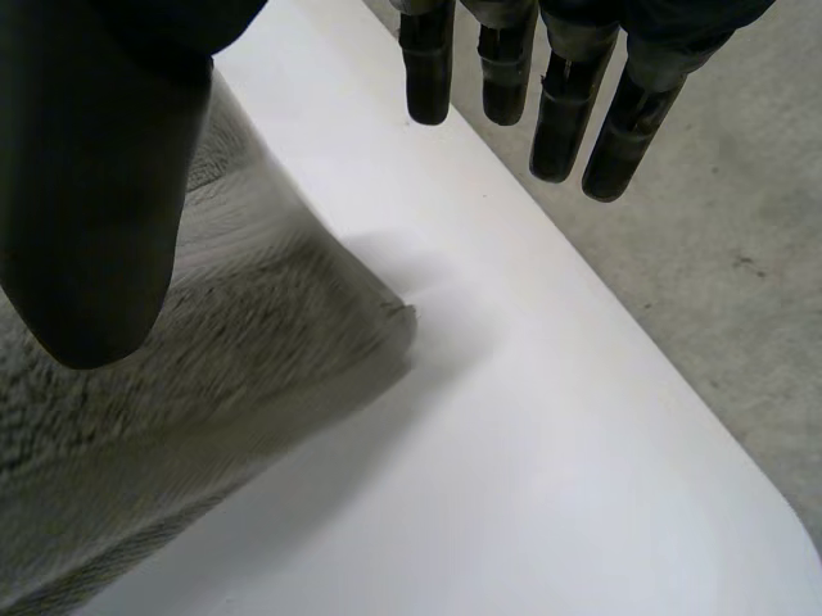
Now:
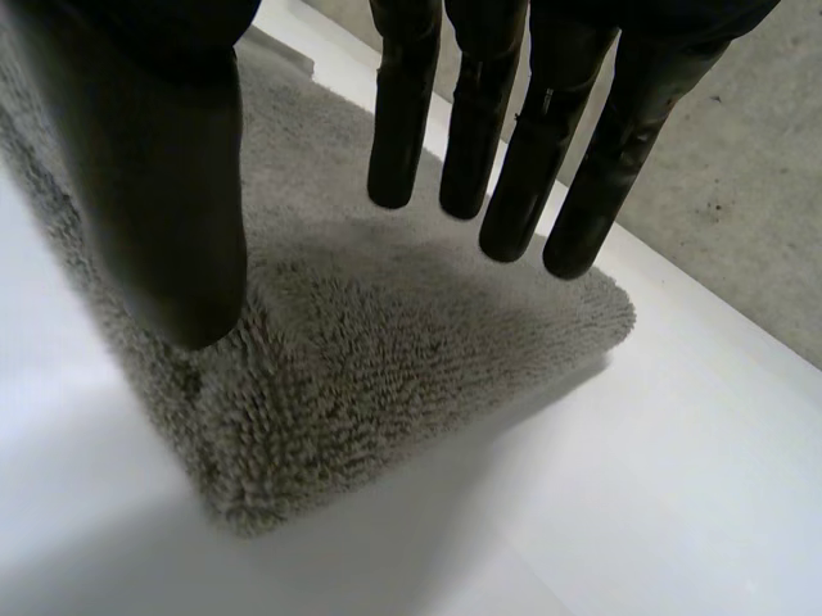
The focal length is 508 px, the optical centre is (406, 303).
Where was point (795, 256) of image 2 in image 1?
[635, 190]
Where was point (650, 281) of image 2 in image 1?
[463, 193]
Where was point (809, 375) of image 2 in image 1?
[611, 320]
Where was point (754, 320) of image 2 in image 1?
[584, 255]
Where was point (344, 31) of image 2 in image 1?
out of view
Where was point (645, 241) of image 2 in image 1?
[494, 151]
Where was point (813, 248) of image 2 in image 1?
[653, 185]
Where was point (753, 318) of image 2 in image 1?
[583, 253]
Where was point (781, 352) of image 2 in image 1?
[593, 292]
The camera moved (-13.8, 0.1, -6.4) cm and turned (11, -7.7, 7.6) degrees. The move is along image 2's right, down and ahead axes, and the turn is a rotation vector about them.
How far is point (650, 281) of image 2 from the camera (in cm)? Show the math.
Match in image 1: (463, 193)
Lens distortion: small
Without the rotation = (463, 193) rotated by (-11, 7.7, -7.6) degrees = (523, 280)
Disparity in x = 523 - 650 = -127 px
Pixels from centre = 523 - 406 = 117 px
Depth = (focal length * move right - pixels from centre * move ahead) / disparity = (508 * (-13.8) - 117 * (-6.4)) / (-127) = (-7010.4 - (-748.8)) / (-127) = -6261.6 / (-127) = 49.3 cm
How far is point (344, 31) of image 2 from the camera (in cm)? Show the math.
Match in image 1: out of view, so can't triangulate
Depth ≈ 83.4 cm
